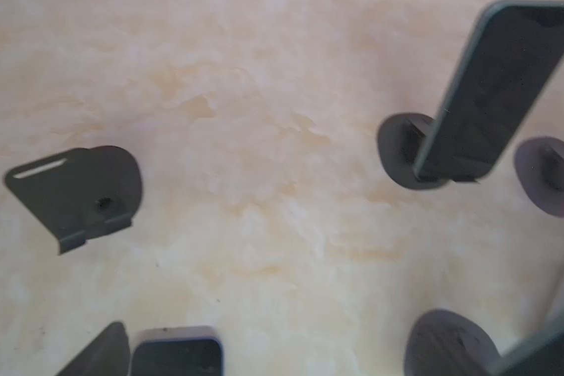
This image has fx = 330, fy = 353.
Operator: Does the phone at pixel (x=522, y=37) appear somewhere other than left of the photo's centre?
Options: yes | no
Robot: yes
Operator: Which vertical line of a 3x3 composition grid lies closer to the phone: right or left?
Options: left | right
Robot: right
